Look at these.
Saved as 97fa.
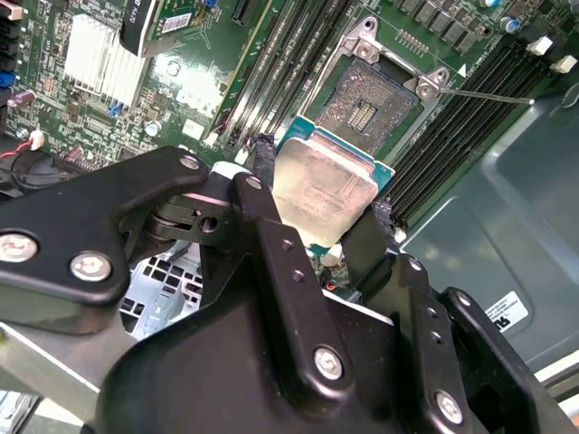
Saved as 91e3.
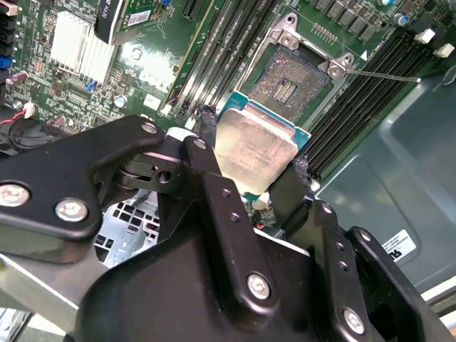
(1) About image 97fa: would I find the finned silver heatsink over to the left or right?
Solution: left
